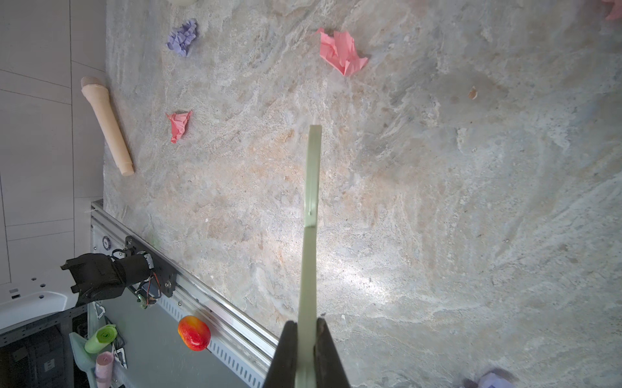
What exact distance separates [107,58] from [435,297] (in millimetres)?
827

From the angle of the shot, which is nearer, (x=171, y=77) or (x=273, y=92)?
(x=273, y=92)

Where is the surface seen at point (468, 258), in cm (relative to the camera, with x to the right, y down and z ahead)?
(19.1, 5.2, 24.6)

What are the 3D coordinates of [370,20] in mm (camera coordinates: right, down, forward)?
(86, -215, 263)

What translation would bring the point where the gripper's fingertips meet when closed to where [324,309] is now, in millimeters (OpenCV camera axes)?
(39, 95, 245)

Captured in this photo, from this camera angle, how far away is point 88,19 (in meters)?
0.550

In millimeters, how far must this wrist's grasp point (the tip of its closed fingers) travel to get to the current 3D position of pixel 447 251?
236

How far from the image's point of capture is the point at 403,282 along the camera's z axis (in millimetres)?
281

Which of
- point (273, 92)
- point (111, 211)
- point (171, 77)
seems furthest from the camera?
point (111, 211)

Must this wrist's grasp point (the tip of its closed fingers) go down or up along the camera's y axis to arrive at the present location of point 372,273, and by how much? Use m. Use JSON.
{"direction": "down", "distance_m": 0.032}

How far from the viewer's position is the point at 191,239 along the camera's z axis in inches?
18.41

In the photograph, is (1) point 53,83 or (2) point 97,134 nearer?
(1) point 53,83

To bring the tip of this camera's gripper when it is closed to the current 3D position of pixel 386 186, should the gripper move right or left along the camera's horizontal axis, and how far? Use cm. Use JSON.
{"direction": "right", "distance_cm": 11.1}

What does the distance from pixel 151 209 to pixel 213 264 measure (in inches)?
8.74

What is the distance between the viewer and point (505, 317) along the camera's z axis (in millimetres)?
236

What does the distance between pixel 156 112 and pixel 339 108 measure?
41.2 centimetres

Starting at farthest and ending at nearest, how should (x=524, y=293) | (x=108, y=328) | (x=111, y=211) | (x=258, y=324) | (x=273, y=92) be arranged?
(x=108, y=328), (x=111, y=211), (x=258, y=324), (x=273, y=92), (x=524, y=293)

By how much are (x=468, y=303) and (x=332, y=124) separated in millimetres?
263

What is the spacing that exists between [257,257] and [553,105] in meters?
0.400

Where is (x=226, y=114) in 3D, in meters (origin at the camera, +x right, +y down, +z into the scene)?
(-0.129, -0.157, 0.383)

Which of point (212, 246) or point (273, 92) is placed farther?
point (212, 246)

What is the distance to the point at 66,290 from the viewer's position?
0.393 meters

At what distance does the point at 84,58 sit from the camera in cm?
56.2

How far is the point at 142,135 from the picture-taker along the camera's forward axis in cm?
50.6

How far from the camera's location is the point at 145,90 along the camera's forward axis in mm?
481

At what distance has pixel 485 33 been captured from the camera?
8.58 inches

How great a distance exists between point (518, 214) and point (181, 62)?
0.563 m
